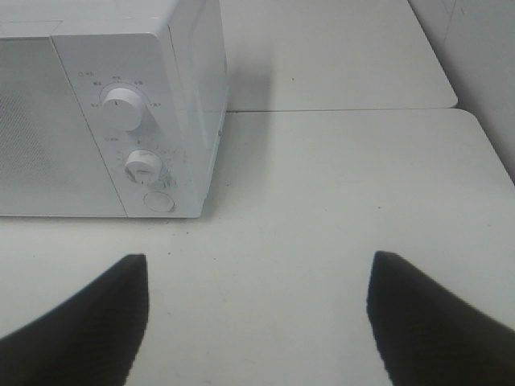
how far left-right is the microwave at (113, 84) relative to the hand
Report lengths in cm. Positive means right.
-12.5
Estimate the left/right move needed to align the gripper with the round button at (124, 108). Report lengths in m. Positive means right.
-0.115
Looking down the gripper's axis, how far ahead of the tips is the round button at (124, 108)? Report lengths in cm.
26.4
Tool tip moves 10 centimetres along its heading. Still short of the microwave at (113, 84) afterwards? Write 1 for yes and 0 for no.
1
